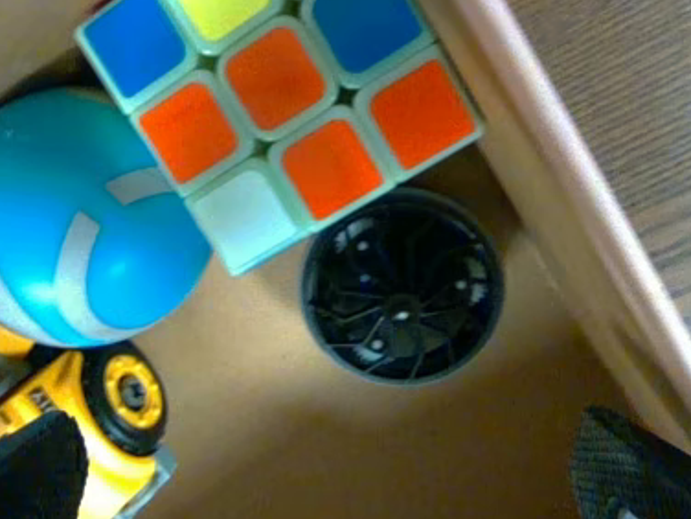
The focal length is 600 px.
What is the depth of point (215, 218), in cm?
11.8
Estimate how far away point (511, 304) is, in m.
0.172
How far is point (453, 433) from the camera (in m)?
0.184
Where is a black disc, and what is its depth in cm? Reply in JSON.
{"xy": [401, 275], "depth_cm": 14.8}
